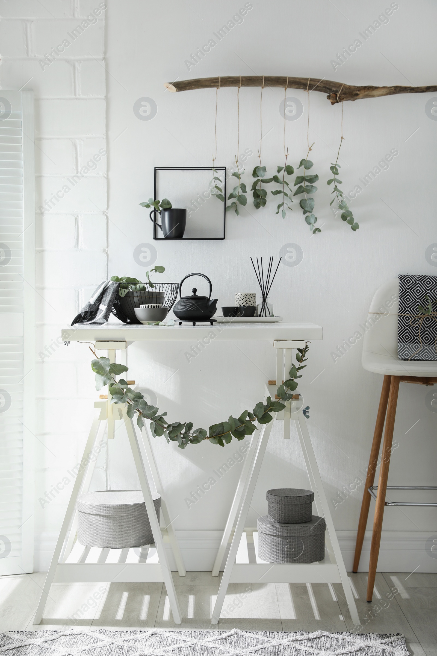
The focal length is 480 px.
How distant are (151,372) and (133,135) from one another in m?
0.98

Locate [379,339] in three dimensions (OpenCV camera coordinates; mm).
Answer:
(655, 46, 1978)

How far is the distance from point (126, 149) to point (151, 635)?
179 cm

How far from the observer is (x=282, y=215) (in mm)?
1965

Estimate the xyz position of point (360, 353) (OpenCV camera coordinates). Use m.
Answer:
(0.60, 0.11, 2.04)

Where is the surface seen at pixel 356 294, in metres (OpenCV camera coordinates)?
(0.58, -0.14, 2.03)

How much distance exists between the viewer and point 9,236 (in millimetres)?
1979

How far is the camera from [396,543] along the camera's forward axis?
79.3 inches

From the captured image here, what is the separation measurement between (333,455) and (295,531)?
446mm

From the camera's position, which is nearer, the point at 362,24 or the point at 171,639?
the point at 171,639

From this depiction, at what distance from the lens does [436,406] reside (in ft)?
6.67

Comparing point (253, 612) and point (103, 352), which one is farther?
point (103, 352)

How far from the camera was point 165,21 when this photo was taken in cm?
196

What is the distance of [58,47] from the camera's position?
6.44 feet

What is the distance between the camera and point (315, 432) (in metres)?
2.04

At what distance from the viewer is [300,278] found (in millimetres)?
2014

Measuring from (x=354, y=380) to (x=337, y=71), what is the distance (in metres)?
1.27

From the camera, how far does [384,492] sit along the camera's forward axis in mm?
1753

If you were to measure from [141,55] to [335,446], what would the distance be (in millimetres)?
1796

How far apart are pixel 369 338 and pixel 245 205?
2.44 ft
